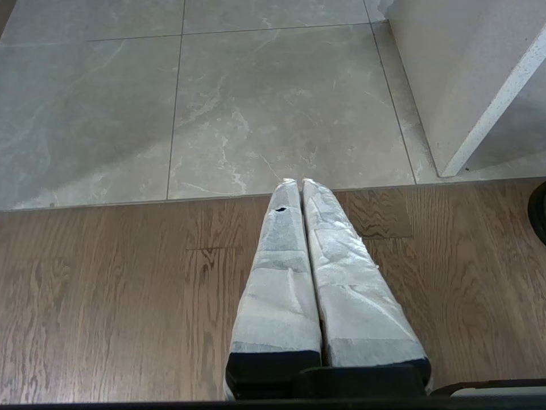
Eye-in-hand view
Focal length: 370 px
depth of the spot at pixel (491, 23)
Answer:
Depth: 68.2 cm.
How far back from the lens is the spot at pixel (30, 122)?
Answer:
That's 103.6 cm.
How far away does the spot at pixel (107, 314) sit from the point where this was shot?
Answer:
About 77.9 cm.
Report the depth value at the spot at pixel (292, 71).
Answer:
Around 112.0 cm.
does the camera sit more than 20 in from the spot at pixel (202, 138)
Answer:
Yep
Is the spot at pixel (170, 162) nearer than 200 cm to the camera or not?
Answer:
Yep
